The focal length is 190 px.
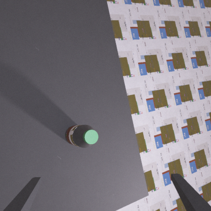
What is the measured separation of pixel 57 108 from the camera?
0.523 meters

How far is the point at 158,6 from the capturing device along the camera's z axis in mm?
1810

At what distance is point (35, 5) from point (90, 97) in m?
0.297

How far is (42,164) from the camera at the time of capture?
49.2 cm

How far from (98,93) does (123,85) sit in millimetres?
92

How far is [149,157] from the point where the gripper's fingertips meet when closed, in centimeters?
155.1

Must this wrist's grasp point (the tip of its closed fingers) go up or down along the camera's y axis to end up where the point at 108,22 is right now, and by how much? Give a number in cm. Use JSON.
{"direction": "up", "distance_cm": 31.5}

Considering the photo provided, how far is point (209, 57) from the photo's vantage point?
2.016 m

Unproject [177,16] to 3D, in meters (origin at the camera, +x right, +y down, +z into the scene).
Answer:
(0.726, -0.889, 1.895)

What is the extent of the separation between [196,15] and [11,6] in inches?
80.86

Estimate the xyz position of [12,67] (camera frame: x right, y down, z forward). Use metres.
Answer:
(-0.238, -0.097, 0.490)

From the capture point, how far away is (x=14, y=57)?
49.4 centimetres

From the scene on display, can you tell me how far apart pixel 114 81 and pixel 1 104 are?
0.322 meters

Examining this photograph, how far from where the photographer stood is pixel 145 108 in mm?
1615

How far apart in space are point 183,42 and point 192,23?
276mm

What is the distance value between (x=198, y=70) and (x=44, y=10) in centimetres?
178.4

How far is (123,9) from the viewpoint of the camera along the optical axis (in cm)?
164.2

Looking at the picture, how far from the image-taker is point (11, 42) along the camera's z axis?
496mm

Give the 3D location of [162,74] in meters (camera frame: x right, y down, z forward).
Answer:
(0.526, -0.280, 1.733)

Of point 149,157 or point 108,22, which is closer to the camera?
point 108,22

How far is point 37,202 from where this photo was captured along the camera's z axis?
47.7 cm
